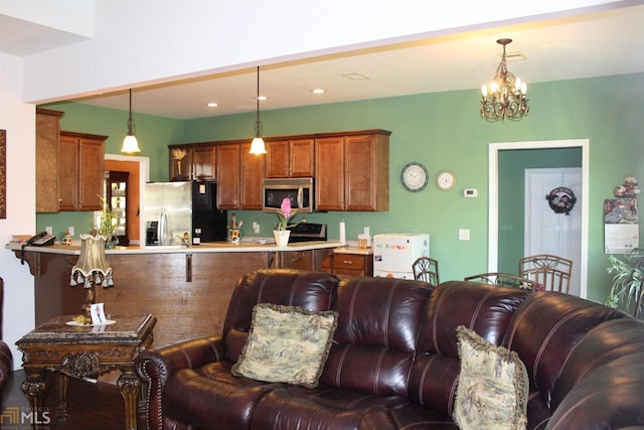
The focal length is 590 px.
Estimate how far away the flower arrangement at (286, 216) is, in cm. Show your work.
Opposite edges: (288, 197), (285, 230)
Physical span ≈ 30.6 cm
Span in the image = √((288 - 285)² + (230 - 197)²) = 33 px
Depth = focal length × physical span / span in the image = 590 × 30.6 / 33 = 547.1 cm
